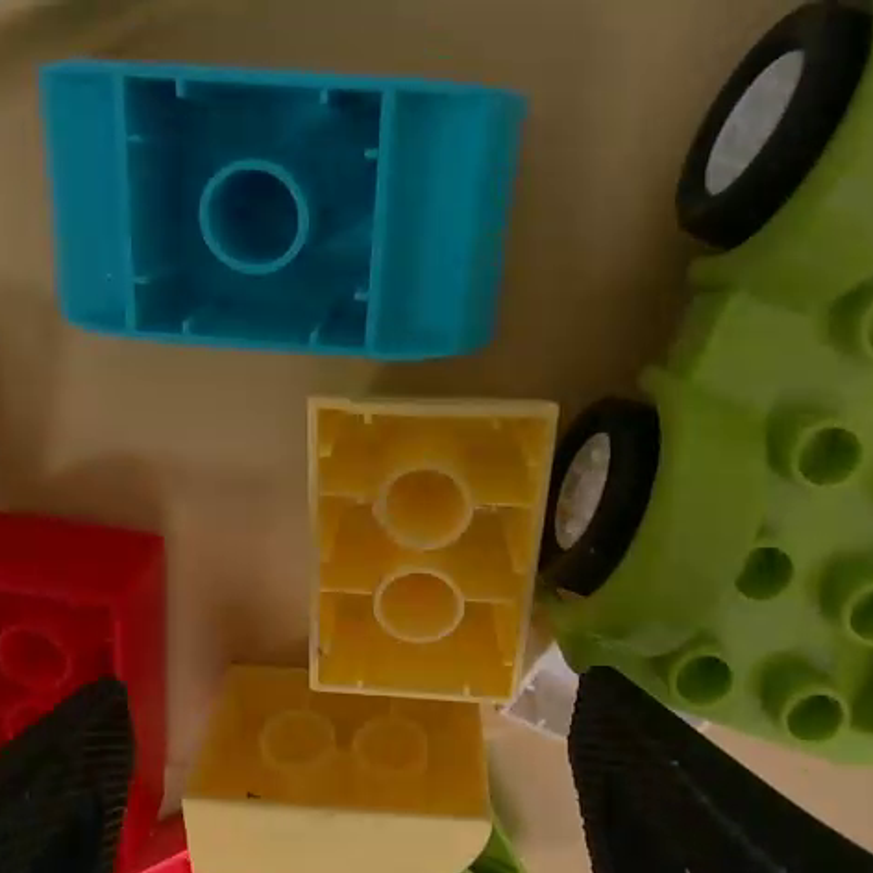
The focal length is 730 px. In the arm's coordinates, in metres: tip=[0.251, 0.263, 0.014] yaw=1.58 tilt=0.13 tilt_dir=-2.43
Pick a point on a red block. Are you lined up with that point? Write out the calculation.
Red block: pixel (49, 639)
Where the gripper would land: (363, 638)
Offset right in the picture: about -0.051 m
Offset up in the picture: about -0.003 m
Picture right, in the arm's axes = (cos(yaw), sin(yaw)) = (cos(1.58), sin(1.58)) = (-0.009, 1.000)
Picture up, in the arm's axes = (-sin(yaw), cos(yaw)) = (-1.000, -0.009)
Move = offset right * picture right + offset up * picture up = -0.051 * (-0.009, 1.000) + (-0.003) * (-1.000, -0.009) = (0.003, -0.051) m
Goal = tip + move = (0.251, 0.263) + (0.003, -0.051) = (0.254, 0.212) m
Length of the move = sqrt(0.003^2 + (-0.051)^2) = 0.051 m
Lined up (within 0.02 m)? 0.051 >= 0.02, so no
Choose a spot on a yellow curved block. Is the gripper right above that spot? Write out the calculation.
Yellow curved block: pixel (339, 786)
Where the gripper would land: (363, 638)
Offset right in the picture: about -0.004 m
Offset up in the picture: about -0.027 m
Picture right, in the arm's axes = (cos(yaw), sin(yaw)) = (cos(1.58), sin(1.58)) = (-0.009, 1.000)
Picture up, in the arm's axes = (-sin(yaw), cos(yaw)) = (-1.000, -0.009)
Move = offset right * picture right + offset up * picture up = -0.004 * (-0.009, 1.000) + (-0.027) * (-1.000, -0.009) = (0.027, -0.004) m
Goal = tip + move = (0.251, 0.263) + (0.027, -0.004) = (0.278, 0.259) m
Length of the move = sqrt(0.027^2 + (-0.004)^2) = 0.027 m
Lined up (within 0.02 m)? 0.027 >= 0.02, so no
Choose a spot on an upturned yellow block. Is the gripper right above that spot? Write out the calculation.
Upturned yellow block: pixel (418, 552)
Where the gripper would land: (363, 638)
Offset right in the picture: about 0.008 m
Offset up in the picture: about 0.015 m
Picture right, in the arm's axes = (cos(yaw), sin(yaw)) = (cos(1.58), sin(1.58)) = (-0.009, 1.000)
Picture up, in the arm's axes = (-sin(yaw), cos(yaw)) = (-1.000, -0.009)
Move = offset right * picture right + offset up * picture up = 0.008 * (-0.009, 1.000) + 0.015 * (-1.000, -0.009) = (-0.015, 0.008) m
Goal = tip + move = (0.251, 0.263) + (-0.015, 0.008) = (0.236, 0.271) m
Length of the move = sqrt((-0.015)^2 + 0.008^2) = 0.017 m
Lined up (within 0.02 m)? 0.017 < 0.02, so yes
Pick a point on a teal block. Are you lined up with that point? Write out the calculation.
Teal block: pixel (282, 208)
Where the gripper would land: (363, 638)
Offset right in the picture: about -0.010 m
Offset up in the picture: about 0.062 m
Picture right, in the arm's axes = (cos(yaw), sin(yaw)) = (cos(1.58), sin(1.58)) = (-0.009, 1.000)
Picture up, in the arm's axes = (-sin(yaw), cos(yaw)) = (-1.000, -0.009)
Move = offset right * picture right + offset up * picture up = -0.010 * (-0.009, 1.000) + 0.062 * (-1.000, -0.009) = (-0.062, -0.011) m
Goal = tip + move = (0.251, 0.263) + (-0.062, -0.011) = (0.189, 0.252) m
Length of the move = sqrt((-0.062)^2 + (-0.011)^2) = 0.063 m
Lined up (within 0.02 m)? 0.063 >= 0.02, so no
